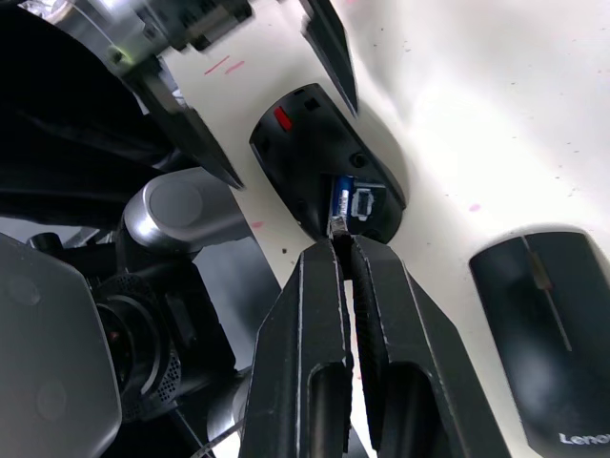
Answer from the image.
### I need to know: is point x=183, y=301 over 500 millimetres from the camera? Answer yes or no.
No.

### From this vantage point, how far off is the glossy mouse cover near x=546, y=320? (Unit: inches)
Its depth is about 6.5 inches.

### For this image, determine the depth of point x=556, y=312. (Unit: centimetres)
Estimated at 16.4 centimetres.

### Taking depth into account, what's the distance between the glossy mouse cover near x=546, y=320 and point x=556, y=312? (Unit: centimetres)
Around 0.5 centimetres.

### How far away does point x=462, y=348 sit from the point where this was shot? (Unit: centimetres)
Around 6.3 centimetres.

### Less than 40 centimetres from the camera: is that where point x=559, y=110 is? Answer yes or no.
Yes.

